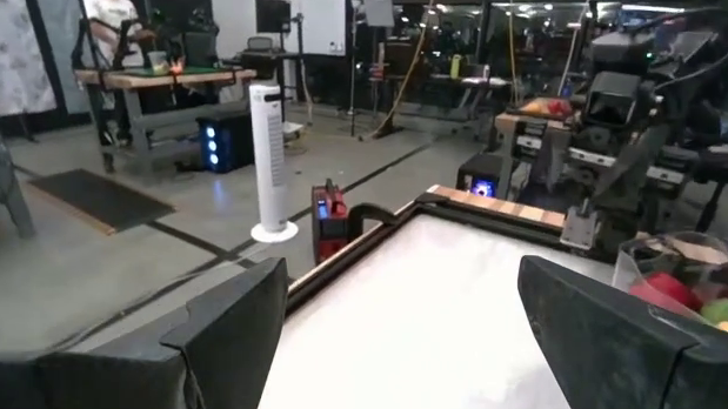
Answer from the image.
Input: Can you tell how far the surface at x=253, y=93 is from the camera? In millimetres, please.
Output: 2129 millimetres
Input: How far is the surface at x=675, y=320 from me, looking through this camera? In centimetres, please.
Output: 7 centimetres
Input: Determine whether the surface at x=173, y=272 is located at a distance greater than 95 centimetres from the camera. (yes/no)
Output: yes
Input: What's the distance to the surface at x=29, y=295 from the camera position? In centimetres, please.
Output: 190 centimetres
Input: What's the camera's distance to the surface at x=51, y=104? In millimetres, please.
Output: 4406 millimetres
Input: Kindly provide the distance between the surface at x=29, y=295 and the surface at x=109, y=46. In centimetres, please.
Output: 235 centimetres
